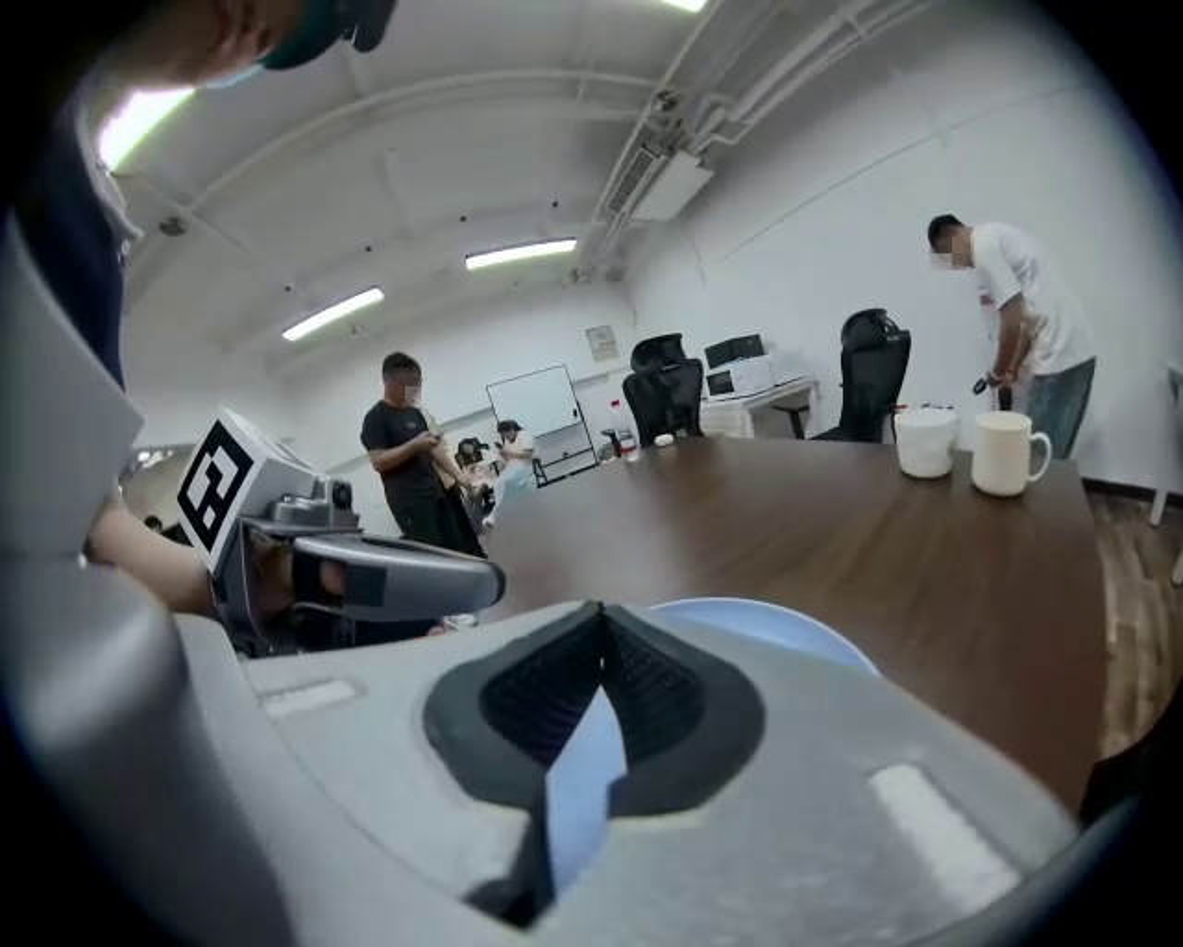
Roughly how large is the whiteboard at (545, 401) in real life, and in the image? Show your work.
True size ≈ 124.3 cm
Edges: (495, 414), (574, 394)
Apparent size = √((574 - 495)² + (414 - 394)²) = 81 px
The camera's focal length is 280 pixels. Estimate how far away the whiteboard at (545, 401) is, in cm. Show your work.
Distance = focal length × true size / apparent size = 280 × 124.3 / 81 = 429.7 cm
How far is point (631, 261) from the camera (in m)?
4.144
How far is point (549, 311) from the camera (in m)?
4.351
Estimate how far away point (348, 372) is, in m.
3.469
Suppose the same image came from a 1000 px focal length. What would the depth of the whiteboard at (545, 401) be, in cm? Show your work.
Distance = focal length × true size / apparent size = 1000 × 124.3 / 81 = 1534.6 cm
